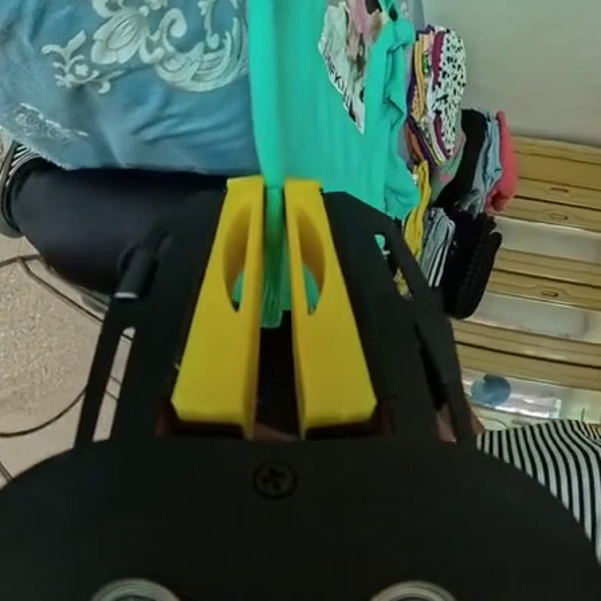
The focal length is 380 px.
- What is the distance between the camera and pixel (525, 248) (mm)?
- 2492 millimeters.
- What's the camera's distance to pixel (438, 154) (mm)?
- 1753 millimeters.
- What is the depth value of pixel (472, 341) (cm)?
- 259.3 centimeters.
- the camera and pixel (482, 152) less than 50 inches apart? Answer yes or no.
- No.
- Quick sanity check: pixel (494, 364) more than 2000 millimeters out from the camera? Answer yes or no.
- Yes.
